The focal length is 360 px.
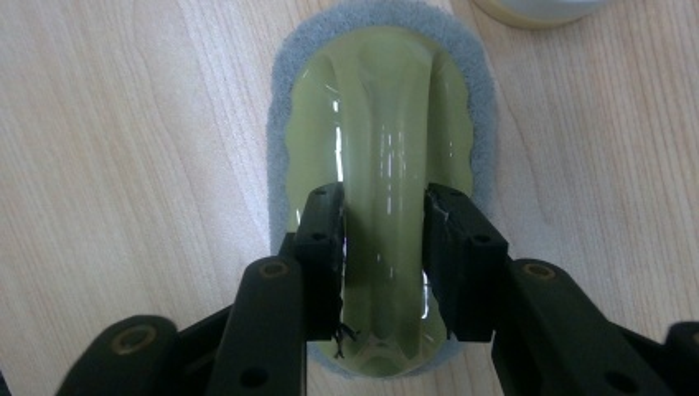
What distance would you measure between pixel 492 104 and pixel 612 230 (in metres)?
0.080

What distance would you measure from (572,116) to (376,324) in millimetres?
116

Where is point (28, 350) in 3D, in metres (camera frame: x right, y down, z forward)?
(-0.148, 0.071, 0.165)

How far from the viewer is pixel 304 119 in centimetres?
9.8

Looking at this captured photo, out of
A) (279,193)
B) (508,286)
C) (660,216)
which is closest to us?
(508,286)

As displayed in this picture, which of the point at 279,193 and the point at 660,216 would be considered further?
the point at 660,216

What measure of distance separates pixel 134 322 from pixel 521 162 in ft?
0.462

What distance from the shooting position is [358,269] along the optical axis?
92 millimetres

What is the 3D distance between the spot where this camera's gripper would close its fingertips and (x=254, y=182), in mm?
62

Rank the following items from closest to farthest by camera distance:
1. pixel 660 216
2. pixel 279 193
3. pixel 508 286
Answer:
pixel 508 286
pixel 279 193
pixel 660 216

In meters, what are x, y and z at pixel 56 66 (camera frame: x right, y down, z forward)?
(-0.120, -0.054, 0.146)

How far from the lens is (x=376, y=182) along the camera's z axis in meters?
0.089

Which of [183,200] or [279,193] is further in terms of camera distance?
[183,200]

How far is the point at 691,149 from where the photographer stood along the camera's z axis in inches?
5.60

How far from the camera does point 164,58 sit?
0.472ft

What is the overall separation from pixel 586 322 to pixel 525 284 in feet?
0.037

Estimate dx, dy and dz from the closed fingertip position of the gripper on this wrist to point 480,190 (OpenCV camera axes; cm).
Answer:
(4.3, -0.9, 2.8)

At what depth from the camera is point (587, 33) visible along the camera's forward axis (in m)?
0.137

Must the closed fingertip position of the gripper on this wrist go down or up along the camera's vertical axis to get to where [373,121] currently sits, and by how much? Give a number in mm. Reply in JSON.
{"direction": "up", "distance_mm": 25}

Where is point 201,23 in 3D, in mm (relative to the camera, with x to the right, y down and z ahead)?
(-58, -69, 141)

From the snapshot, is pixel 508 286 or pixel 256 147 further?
pixel 256 147

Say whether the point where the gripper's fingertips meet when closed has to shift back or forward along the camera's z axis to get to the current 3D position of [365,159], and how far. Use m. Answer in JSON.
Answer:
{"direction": "back", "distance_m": 0.023}

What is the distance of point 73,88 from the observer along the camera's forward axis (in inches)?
5.78

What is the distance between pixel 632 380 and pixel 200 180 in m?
0.147

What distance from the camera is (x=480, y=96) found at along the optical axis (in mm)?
125

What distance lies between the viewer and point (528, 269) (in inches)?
2.74

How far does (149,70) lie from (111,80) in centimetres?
1.7
